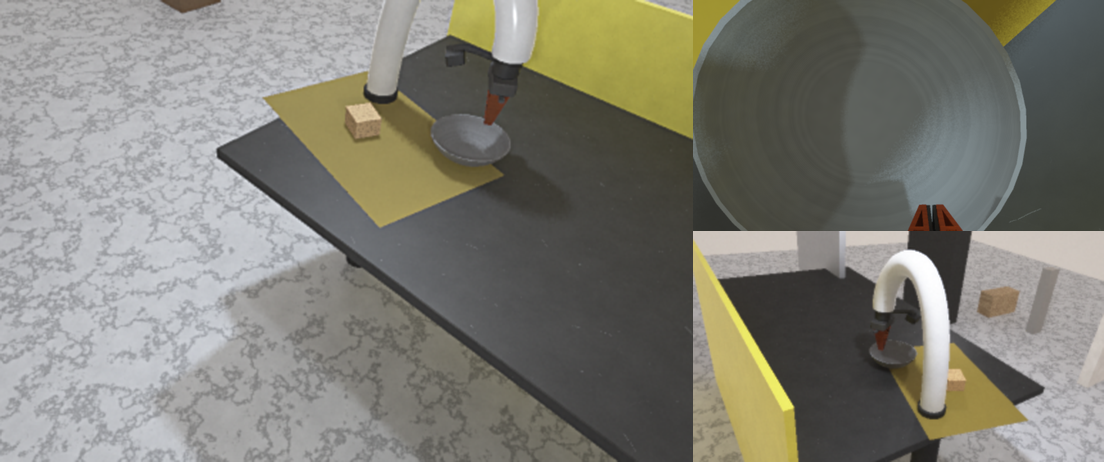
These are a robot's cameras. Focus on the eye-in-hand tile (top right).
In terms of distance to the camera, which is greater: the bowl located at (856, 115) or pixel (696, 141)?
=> The bowl located at (856, 115).
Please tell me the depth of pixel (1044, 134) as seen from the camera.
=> 21.6cm.
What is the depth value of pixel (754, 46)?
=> 17.1cm.
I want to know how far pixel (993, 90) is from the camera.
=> 17.2cm.
